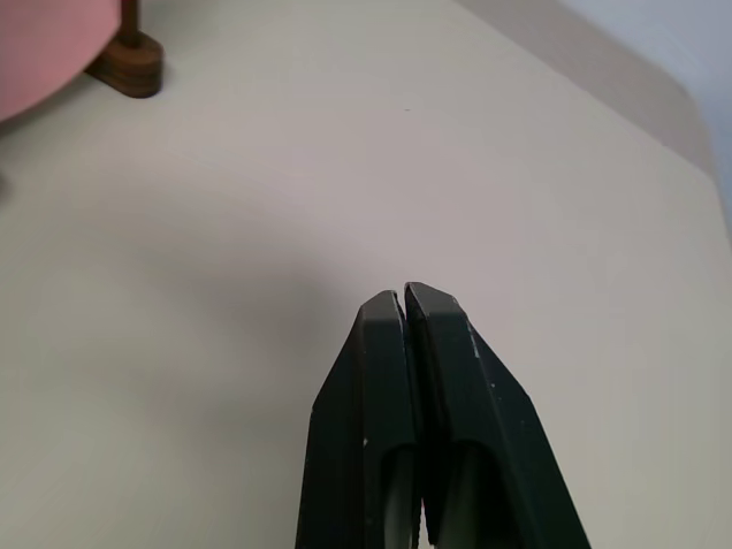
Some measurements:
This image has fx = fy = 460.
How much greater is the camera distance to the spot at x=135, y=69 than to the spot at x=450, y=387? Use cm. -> ~13.2 centimeters
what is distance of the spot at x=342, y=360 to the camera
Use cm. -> ~7.2 centimeters
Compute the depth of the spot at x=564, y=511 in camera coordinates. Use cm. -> ~5.4 centimeters
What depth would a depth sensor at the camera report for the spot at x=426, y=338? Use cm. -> ~7.1 centimeters
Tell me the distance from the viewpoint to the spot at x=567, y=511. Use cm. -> ~5.5 centimeters
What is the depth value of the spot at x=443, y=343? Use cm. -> ~6.9 centimeters
